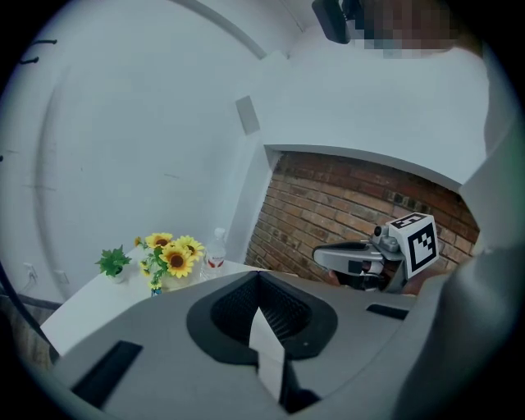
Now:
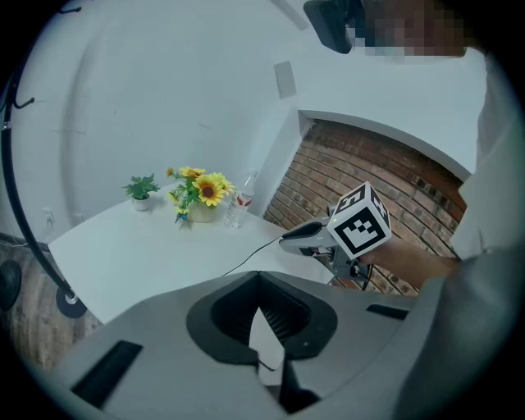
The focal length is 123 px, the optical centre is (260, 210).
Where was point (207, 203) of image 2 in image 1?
[178, 275]
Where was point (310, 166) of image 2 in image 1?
[284, 200]
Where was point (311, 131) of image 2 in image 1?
[280, 163]
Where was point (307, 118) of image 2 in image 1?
[274, 151]
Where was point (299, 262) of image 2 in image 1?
hidden
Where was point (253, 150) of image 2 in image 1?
[225, 191]
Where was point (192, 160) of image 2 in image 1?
[163, 211]
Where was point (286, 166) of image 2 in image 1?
[261, 202]
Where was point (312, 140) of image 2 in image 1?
[282, 173]
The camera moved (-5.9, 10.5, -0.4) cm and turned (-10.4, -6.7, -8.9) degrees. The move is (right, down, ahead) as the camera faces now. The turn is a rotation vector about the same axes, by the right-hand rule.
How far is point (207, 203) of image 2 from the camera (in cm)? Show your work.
Match in image 1: (178, 275)
Lens distortion: too large to triangulate
Estimated depth ≈ 32.5 cm
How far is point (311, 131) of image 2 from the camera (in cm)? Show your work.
Match in image 1: (280, 163)
Lens distortion: too large to triangulate
Estimated depth ≈ 72.3 cm
